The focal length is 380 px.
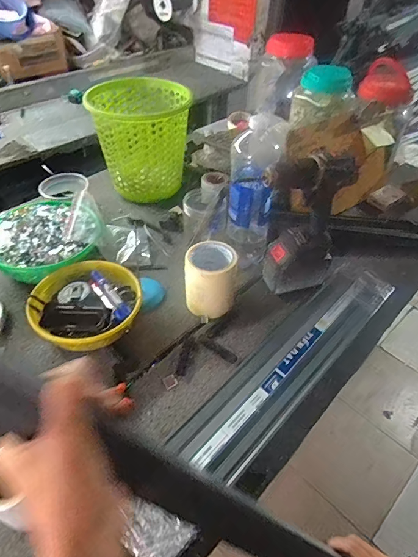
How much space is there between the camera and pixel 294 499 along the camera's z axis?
56.71 inches

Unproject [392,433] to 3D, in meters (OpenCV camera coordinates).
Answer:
(0.800, 0.678, 1.659)

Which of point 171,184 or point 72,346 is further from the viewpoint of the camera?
point 171,184

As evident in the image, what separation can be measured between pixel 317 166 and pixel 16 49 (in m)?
1.519

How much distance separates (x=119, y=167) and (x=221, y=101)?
131.0 cm

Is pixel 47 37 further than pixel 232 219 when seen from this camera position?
Yes

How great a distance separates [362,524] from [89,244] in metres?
1.411

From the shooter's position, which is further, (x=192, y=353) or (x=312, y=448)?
(x=312, y=448)

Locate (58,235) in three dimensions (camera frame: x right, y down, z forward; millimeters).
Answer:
(-302, -86, 765)

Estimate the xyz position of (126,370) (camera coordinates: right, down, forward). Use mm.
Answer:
(-143, 159, 661)

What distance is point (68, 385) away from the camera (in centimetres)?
24.6

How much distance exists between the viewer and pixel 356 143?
3.040ft

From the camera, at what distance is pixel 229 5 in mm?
1628

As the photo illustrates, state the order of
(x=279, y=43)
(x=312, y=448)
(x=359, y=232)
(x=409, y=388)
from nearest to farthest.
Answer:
(x=359, y=232) < (x=279, y=43) < (x=312, y=448) < (x=409, y=388)

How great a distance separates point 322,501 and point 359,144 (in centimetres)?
127.0

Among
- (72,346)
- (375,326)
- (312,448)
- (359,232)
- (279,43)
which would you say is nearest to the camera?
(72,346)

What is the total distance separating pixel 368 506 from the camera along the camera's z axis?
144.6 centimetres

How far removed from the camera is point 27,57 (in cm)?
156.4

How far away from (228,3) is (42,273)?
152.0cm

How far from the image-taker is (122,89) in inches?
37.26

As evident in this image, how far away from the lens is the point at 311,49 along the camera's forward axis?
1012 millimetres

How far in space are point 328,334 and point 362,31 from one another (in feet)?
5.389

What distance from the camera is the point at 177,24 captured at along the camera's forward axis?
72.26 inches
